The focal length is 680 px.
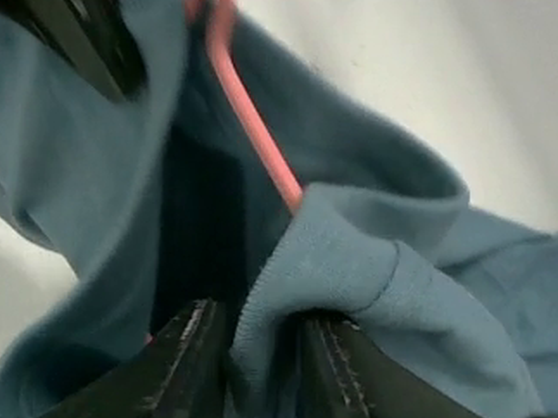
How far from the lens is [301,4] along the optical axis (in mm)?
617

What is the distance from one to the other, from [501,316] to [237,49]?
430 mm

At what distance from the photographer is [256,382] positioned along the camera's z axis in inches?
5.15

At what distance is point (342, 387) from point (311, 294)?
3.2 centimetres

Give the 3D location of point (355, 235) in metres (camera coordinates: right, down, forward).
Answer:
(0.015, 0.005, 0.131)

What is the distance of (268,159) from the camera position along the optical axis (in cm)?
13.7

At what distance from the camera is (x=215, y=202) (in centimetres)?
17.9

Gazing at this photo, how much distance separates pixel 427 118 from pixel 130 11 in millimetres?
479

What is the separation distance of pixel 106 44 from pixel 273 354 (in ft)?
0.250

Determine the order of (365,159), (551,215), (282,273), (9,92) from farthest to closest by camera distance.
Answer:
(551,215) > (9,92) > (365,159) > (282,273)

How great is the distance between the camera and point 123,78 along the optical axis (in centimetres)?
15.6

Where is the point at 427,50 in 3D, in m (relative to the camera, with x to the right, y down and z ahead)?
(0.135, -0.144, 0.627)

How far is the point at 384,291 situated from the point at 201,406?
1.61 inches

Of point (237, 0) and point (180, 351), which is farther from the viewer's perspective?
point (237, 0)

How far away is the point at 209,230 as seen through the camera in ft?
0.609

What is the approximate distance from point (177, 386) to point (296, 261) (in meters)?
0.038

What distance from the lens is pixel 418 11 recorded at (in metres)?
0.645

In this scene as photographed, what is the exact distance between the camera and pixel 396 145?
6.86 inches

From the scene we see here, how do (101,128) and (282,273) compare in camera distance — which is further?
(101,128)

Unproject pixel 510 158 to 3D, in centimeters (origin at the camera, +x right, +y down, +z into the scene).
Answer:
(20.2, -4.4, 59.8)

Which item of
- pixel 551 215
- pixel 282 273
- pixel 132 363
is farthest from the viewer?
pixel 551 215

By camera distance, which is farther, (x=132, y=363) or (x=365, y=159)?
(x=365, y=159)

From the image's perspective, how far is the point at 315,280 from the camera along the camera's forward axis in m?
0.123
